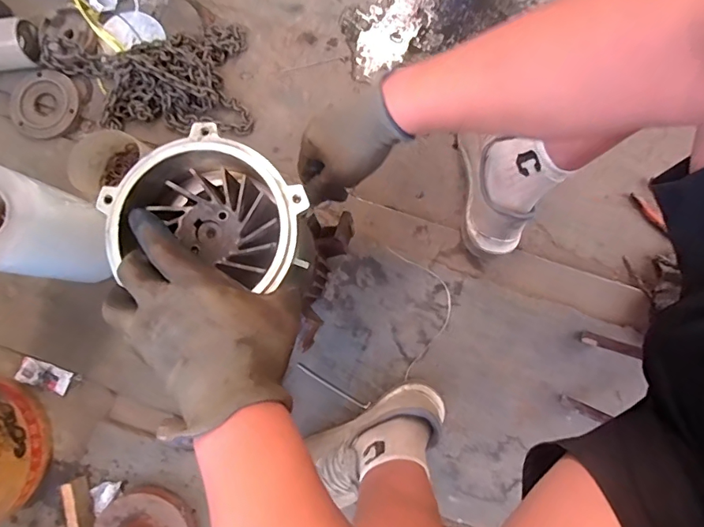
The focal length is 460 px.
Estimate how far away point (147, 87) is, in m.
0.815
